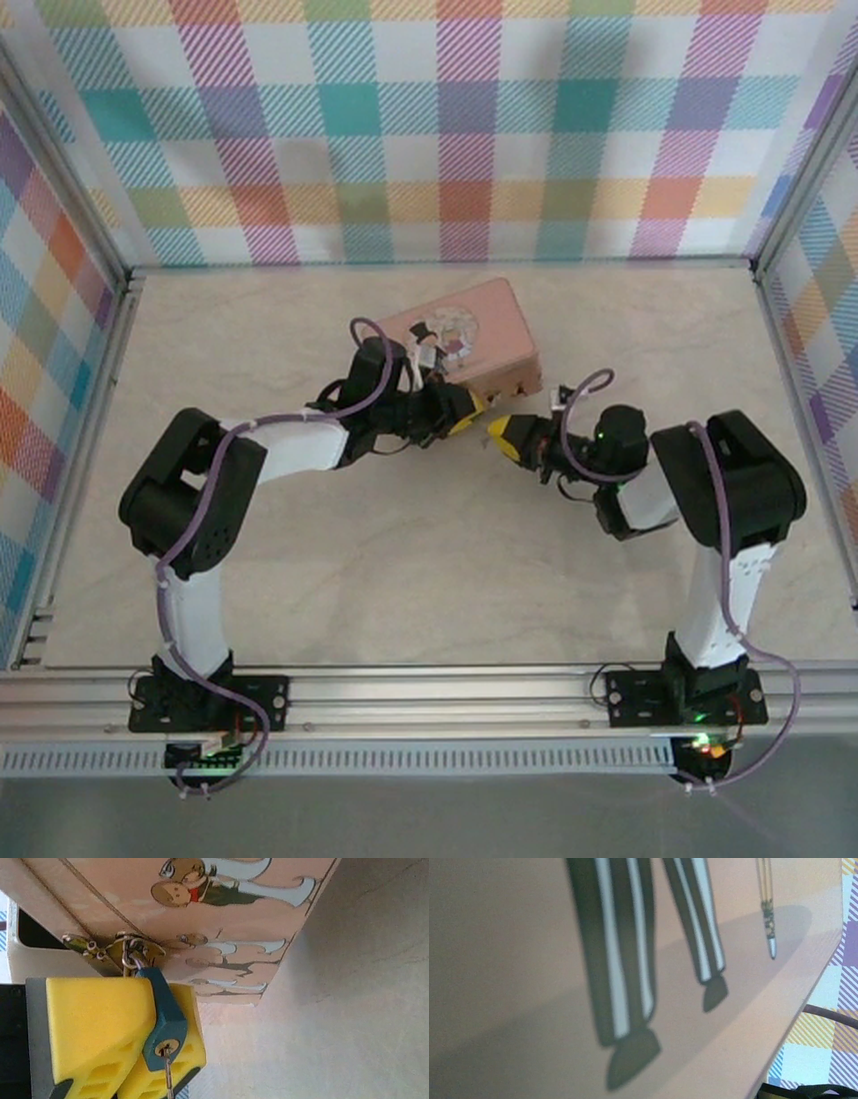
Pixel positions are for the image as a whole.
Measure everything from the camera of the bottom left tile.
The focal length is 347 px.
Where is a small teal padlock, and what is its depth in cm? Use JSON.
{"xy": [165, 1021], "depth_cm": 9.8}
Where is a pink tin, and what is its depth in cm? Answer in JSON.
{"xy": [182, 860], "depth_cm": 7.4}
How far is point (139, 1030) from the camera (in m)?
0.10
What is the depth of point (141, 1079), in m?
0.12
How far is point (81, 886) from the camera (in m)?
0.09
